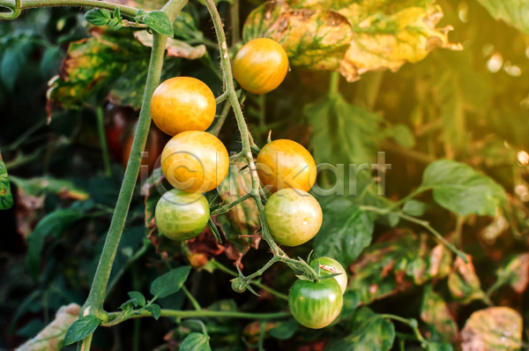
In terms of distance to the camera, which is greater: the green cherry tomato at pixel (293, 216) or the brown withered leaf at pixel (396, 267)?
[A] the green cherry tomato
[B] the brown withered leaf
[B] the brown withered leaf
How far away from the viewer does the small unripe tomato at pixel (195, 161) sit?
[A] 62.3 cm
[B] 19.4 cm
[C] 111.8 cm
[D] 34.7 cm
[B] 19.4 cm
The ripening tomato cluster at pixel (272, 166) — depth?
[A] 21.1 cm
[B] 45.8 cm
[A] 21.1 cm
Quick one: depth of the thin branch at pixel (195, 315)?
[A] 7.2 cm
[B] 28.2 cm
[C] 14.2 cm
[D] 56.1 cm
[B] 28.2 cm
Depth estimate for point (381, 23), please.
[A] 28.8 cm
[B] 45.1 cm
[A] 28.8 cm
